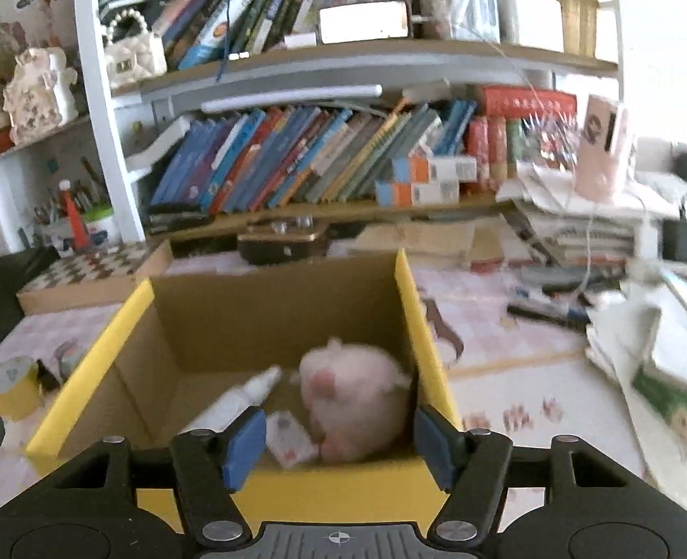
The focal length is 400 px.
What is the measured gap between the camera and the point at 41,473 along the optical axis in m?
0.16

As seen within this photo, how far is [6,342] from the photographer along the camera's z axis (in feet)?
1.63

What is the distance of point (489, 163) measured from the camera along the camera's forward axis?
70.1 centimetres

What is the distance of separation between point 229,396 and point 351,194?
51.1 cm

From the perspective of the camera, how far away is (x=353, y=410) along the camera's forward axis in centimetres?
25.9

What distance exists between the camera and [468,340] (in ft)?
1.34

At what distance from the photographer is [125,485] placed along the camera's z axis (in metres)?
0.06

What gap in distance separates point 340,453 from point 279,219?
42.6cm

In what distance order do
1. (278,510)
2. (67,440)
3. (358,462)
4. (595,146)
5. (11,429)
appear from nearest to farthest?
(278,510)
(67,440)
(358,462)
(11,429)
(595,146)

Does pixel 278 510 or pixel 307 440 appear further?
pixel 307 440

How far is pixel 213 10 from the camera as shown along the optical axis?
21.71 inches

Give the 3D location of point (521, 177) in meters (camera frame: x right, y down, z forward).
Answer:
(0.308, -0.183, 0.634)

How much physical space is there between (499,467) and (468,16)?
2.158 ft

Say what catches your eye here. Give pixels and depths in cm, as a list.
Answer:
- small card (289,443): 29.0 cm
- box (89,371): 23.8 cm

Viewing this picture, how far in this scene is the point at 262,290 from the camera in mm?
350

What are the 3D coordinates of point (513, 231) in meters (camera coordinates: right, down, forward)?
(0.286, -0.085, 0.630)

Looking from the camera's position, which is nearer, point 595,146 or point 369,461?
point 369,461

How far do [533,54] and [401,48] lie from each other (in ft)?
0.74
